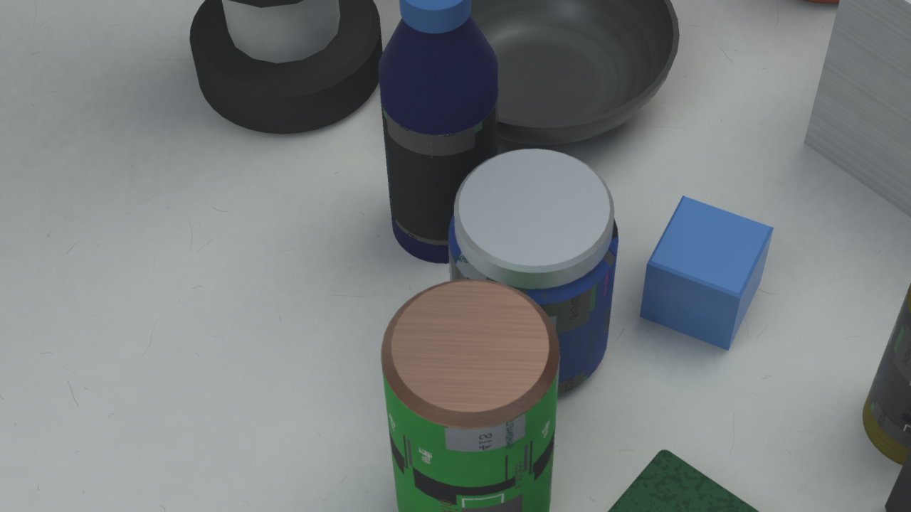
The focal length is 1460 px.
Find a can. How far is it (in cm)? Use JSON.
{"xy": [471, 399], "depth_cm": 52.3}
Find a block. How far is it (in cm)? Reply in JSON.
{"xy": [704, 272], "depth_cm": 65.1}
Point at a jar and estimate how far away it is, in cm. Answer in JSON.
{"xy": [543, 245], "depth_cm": 59.3}
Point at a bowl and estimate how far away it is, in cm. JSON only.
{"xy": [575, 63], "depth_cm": 78.8}
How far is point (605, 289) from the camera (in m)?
0.62
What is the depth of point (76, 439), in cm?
65.7
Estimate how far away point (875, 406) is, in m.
0.63
